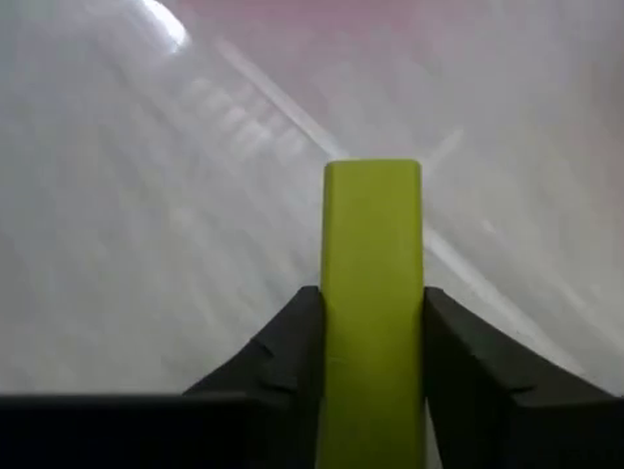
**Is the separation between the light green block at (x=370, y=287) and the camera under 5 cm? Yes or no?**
No.

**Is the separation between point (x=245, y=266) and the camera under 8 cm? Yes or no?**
No.

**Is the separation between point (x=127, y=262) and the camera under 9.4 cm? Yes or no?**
No.

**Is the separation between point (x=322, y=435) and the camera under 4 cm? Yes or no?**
No.

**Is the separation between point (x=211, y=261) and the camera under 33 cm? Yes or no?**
Yes.

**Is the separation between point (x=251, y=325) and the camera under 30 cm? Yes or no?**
Yes.

